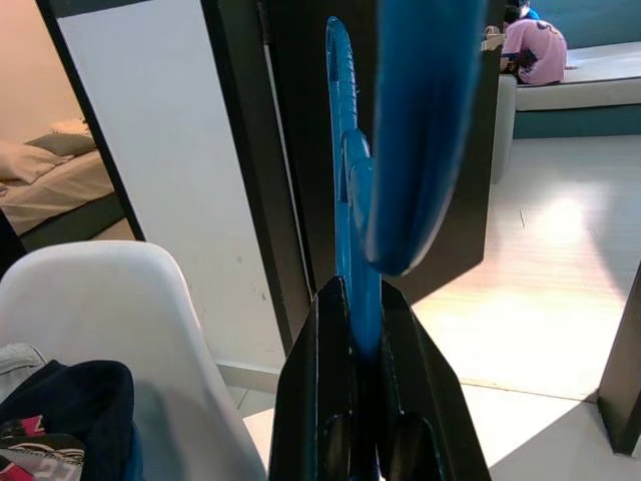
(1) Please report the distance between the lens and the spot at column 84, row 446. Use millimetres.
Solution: approximately 316 millimetres
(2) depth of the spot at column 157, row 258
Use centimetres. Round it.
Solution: approximately 46 centimetres
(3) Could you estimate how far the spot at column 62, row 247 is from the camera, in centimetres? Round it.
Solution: approximately 49 centimetres
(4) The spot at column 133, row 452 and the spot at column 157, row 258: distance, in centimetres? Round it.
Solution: approximately 20 centimetres
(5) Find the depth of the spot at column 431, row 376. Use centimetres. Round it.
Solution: approximately 7 centimetres
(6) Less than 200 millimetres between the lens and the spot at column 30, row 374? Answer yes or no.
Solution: no
